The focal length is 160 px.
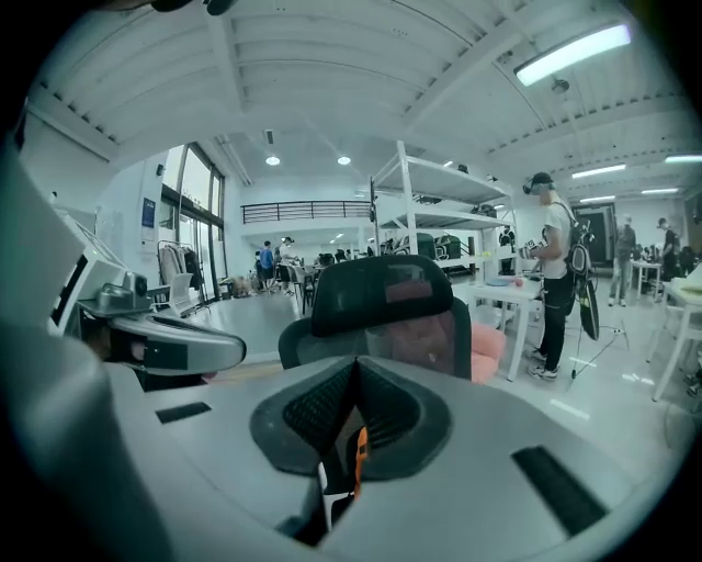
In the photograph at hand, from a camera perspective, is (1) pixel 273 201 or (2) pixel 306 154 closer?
(2) pixel 306 154

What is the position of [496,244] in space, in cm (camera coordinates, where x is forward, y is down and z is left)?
(209.9, -50.2, -217.5)

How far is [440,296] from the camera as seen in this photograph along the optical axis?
384mm

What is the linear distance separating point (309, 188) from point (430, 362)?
796.9 centimetres

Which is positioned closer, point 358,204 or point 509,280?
point 509,280

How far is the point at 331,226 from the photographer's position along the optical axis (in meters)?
7.155

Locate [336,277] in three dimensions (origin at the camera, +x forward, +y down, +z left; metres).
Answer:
(0.374, 0.001, 0.045)

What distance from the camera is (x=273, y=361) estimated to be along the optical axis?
1.426m

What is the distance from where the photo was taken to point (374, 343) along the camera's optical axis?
408 mm

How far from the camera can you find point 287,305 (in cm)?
343.5

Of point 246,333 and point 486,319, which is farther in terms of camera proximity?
point 246,333

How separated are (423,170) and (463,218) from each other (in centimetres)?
59.1

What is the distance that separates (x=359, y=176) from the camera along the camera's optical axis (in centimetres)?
726.3

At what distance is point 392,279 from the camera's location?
405 mm

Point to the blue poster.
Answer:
[147, 212]

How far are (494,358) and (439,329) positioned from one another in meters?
0.753

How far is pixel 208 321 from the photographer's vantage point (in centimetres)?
257.7

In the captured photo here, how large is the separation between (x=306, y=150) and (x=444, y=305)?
6.853 metres
